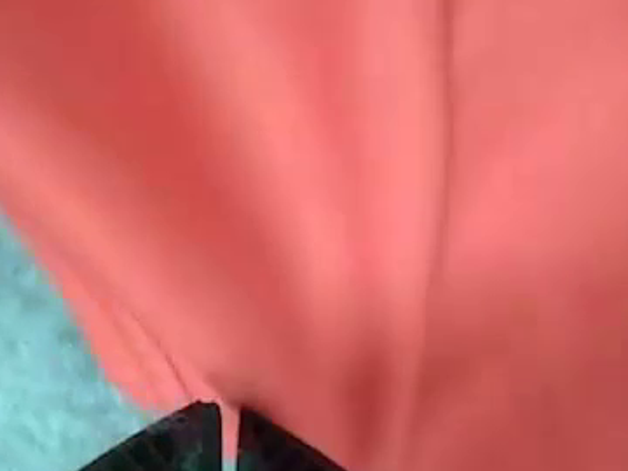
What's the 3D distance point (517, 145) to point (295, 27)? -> Around 3.9 centimetres.
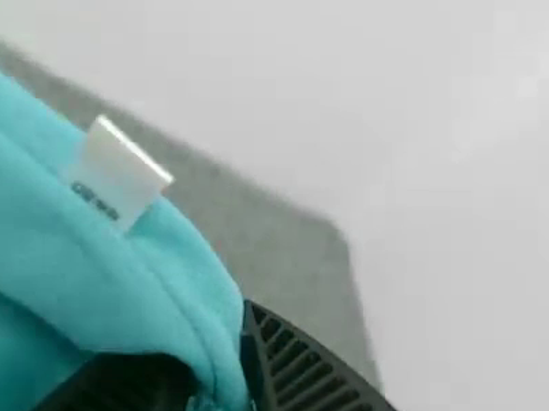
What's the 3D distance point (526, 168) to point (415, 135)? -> Around 12.0 centimetres.
